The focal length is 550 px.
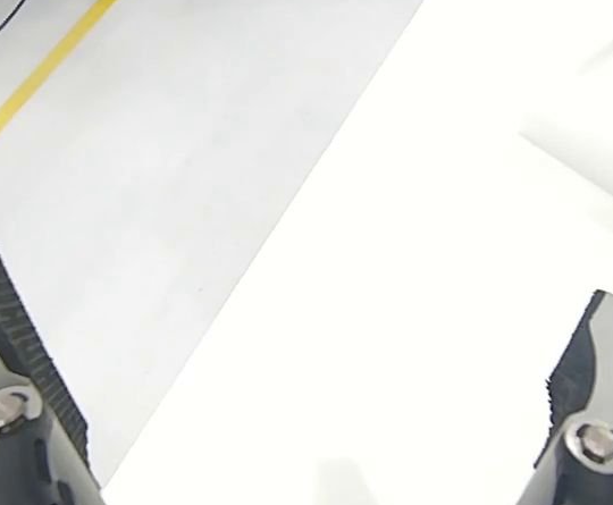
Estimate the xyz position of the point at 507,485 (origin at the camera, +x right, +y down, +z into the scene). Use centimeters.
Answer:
(10.2, 11.8, 26.9)

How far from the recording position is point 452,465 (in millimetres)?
280

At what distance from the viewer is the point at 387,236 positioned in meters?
0.361

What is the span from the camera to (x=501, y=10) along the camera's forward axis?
0.448 m

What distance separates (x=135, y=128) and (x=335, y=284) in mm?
1263

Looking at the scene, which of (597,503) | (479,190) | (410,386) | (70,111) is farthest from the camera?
(70,111)

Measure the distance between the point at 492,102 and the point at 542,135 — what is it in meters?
0.048

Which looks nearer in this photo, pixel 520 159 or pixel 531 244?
pixel 531 244

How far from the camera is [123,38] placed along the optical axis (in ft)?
5.708

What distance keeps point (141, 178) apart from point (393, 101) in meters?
1.043

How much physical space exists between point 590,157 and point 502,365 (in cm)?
15.6

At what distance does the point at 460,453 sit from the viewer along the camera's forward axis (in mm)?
282

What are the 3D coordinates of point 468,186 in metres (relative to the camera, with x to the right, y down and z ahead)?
(0.109, -0.044, 0.368)

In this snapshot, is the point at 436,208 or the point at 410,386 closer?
the point at 410,386

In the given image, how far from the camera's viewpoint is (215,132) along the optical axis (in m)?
1.369

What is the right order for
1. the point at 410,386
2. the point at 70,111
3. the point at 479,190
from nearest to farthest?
1. the point at 410,386
2. the point at 479,190
3. the point at 70,111

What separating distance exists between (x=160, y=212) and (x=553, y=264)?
3.497 ft

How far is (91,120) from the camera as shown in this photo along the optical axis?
1.539m

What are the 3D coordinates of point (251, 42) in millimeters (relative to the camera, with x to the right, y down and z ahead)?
(-154, -586, 1530)

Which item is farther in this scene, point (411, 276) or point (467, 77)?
point (467, 77)

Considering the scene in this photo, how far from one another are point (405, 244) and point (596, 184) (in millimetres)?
128

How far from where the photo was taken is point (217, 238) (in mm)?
1179

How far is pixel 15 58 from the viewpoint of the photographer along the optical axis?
187.0 cm
